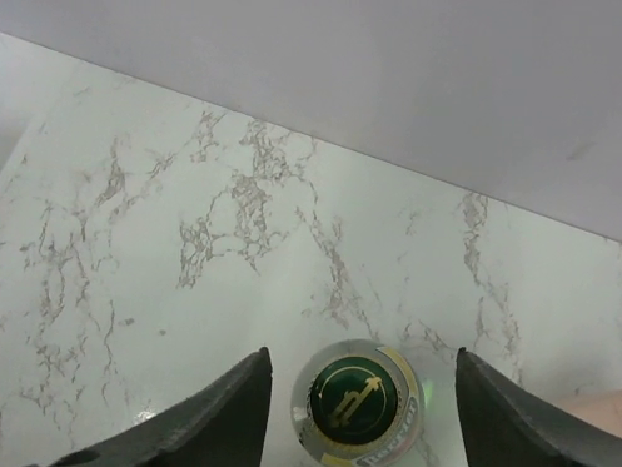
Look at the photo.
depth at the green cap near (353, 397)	13.8 cm
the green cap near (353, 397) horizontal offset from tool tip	left by 0.3 cm
